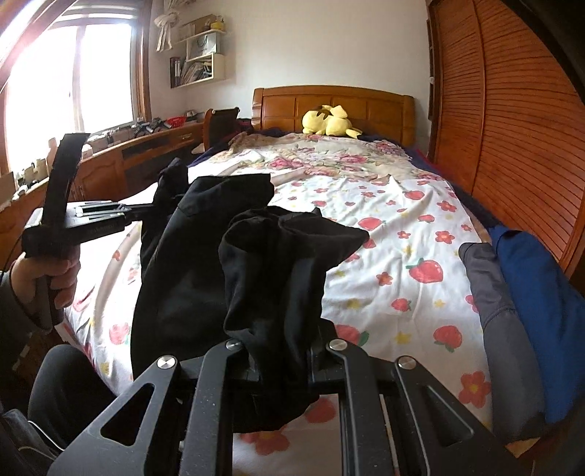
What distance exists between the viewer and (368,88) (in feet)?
4.66

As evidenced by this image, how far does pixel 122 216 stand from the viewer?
0.659 ft

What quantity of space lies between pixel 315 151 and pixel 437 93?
3.294ft

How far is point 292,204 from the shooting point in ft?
2.19

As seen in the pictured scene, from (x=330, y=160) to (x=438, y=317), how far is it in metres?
1.05

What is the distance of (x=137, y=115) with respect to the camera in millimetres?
1386

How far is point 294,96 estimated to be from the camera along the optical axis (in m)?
1.58

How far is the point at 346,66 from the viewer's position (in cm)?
135.9

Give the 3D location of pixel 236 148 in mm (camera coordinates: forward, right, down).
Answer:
(1402, -344, -654)

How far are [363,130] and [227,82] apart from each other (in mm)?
1337

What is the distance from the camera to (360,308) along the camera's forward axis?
330mm

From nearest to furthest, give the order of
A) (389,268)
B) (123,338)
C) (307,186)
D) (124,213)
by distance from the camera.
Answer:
(124,213) → (123,338) → (389,268) → (307,186)

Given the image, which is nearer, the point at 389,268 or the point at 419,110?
the point at 389,268

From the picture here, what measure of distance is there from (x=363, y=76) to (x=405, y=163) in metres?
0.97

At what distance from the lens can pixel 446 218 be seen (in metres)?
0.49

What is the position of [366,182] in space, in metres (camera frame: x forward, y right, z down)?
(0.822, 0.314, -0.243)

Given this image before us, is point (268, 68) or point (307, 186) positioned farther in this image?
point (268, 68)
